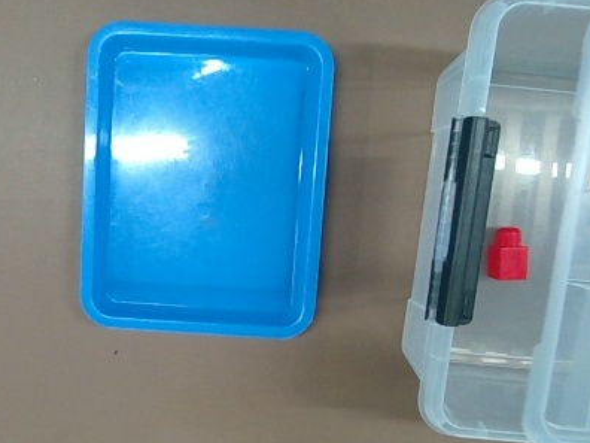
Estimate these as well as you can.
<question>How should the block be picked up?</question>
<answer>Reach in from above and grip it by its opposite sides, keeping clear of the bin's walls.</answer>
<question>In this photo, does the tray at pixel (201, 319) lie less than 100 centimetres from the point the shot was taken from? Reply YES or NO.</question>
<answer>YES</answer>
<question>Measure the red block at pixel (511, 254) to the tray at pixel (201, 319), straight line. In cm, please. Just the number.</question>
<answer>34.8</answer>
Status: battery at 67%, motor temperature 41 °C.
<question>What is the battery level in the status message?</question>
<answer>The battery level is 67%.</answer>
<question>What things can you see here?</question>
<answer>There is a blue tray, a clear plastic bin with a dark latch, and a red block on a brown surface.</answer>
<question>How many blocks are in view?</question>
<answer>Just one.</answer>
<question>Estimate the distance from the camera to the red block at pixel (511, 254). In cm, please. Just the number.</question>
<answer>65.6</answer>
